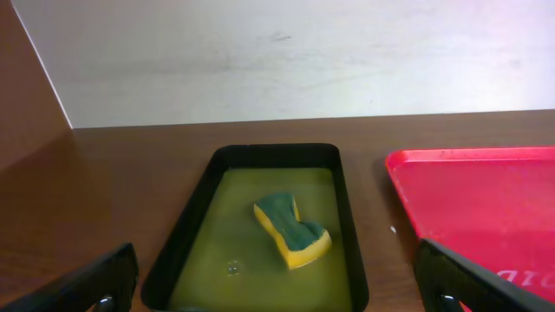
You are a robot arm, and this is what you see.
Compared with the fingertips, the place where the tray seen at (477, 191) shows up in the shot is higher.
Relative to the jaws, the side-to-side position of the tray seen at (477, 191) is 26 centimetres right.
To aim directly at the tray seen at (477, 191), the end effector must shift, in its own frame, down.
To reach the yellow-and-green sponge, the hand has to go right.
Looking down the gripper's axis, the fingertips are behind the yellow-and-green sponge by 15 centimetres.
